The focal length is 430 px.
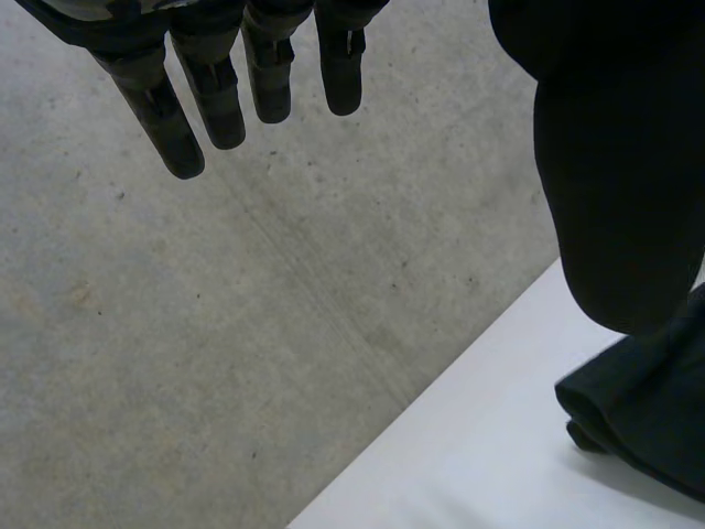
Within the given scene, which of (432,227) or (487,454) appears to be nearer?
(487,454)

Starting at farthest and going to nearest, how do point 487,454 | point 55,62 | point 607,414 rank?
point 55,62
point 487,454
point 607,414

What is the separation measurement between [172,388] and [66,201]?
0.284m

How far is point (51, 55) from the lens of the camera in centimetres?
58.9

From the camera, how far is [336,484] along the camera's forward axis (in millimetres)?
585

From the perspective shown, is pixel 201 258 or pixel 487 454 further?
pixel 201 258

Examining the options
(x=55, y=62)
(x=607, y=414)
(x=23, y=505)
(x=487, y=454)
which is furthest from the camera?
(x=55, y=62)

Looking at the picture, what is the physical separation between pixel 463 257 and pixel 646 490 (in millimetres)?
474

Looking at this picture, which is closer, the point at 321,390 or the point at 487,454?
the point at 487,454

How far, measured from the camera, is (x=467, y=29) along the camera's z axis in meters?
0.795

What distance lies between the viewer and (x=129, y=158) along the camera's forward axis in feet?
1.957

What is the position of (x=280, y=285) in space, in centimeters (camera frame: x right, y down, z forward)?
(-10.6, 2.6, 62.7)

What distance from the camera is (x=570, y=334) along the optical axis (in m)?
0.496

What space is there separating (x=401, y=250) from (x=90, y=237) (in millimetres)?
440

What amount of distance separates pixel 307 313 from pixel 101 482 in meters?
0.331

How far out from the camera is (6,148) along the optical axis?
0.556m

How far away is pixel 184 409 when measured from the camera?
1.858 ft

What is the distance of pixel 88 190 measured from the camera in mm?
575

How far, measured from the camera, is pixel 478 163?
0.754 metres

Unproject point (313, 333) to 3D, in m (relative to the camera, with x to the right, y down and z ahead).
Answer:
(-0.058, 0.095, 0.629)

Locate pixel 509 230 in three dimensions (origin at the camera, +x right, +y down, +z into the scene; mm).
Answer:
(271, -65, 750)

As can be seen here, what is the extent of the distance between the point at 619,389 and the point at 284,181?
0.513 meters

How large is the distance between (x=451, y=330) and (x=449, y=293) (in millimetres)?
58
